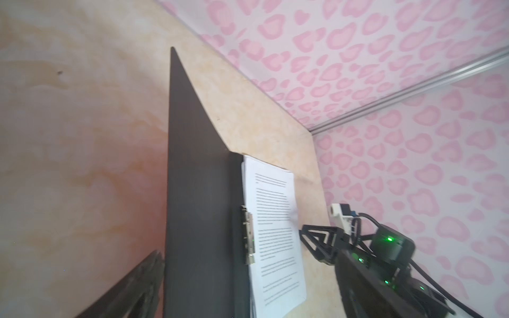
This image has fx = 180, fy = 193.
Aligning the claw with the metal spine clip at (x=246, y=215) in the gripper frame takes 0.001 m to the left and 0.162 m down.
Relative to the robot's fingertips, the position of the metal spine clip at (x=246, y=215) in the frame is higher.
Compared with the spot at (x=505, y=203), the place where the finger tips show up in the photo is lower.
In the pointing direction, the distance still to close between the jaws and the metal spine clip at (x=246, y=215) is 0.204 m.
